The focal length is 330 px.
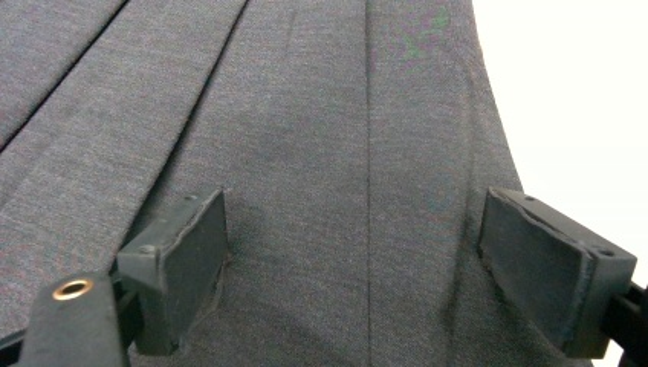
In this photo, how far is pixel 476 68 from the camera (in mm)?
136

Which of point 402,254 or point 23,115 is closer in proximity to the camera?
point 402,254

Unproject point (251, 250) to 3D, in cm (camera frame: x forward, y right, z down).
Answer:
(9.9, -2.2, 2.0)

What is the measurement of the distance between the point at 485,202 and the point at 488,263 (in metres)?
0.016

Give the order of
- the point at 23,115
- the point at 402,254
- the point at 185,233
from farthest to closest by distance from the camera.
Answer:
the point at 23,115 > the point at 402,254 > the point at 185,233

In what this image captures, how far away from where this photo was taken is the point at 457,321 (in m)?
0.085

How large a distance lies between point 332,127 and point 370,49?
0.056m

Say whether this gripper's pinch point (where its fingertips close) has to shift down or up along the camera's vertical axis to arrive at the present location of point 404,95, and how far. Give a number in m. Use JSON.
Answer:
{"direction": "up", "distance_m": 0.041}

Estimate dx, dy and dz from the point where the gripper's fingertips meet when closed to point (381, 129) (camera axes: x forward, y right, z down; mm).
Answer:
(7, 12, -26)

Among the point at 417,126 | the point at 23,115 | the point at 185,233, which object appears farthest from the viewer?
the point at 23,115

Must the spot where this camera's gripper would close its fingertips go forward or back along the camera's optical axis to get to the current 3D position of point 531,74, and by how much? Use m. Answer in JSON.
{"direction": "forward", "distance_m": 0.035}

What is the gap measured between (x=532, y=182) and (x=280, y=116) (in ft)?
0.306

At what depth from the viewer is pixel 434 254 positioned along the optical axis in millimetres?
91

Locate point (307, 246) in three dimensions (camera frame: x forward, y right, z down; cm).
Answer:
(9.8, -0.5, 1.9)

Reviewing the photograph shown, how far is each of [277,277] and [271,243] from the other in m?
0.010

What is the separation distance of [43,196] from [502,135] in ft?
0.518

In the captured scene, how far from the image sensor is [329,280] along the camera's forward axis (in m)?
0.093

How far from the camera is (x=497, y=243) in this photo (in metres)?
0.083

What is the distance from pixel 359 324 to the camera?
87 mm

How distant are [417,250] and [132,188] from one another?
0.310ft

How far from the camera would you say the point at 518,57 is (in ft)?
0.497

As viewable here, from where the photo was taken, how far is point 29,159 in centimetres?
13.2

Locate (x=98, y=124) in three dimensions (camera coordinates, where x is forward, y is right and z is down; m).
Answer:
(0.136, -0.092, -0.024)

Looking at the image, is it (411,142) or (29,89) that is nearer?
(411,142)

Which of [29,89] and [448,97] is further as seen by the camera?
[29,89]

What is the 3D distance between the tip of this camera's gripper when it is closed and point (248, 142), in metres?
0.043

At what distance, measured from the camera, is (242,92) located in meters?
0.138
